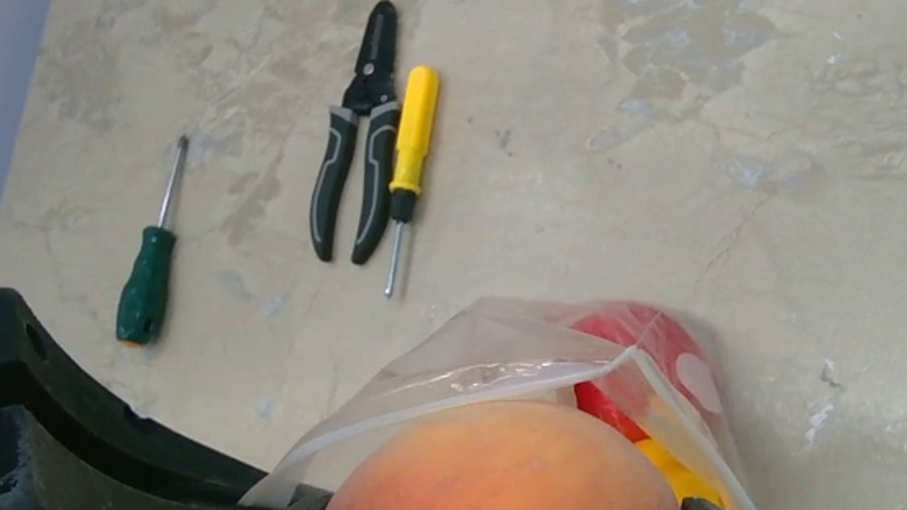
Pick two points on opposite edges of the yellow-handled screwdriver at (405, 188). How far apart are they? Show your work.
Real size ≈ 14.4 cm
Edge pixels: (387, 297), (426, 66)
Size in pixels = √((426 − 387)² + (297 − 66)²) = 234 px
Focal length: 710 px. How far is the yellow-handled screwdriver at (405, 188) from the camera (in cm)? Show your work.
Depth = focal length × real size ÷ size in pixels = 710 × 14.4 ÷ 234 = 43.7 cm
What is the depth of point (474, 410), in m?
0.132
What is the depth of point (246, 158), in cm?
50.6
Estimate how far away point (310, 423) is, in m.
0.452
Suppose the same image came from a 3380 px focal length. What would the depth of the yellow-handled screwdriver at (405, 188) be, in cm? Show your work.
Depth = focal length × real size ÷ size in pixels = 3380 × 14.4 ÷ 234 = 208.0 cm
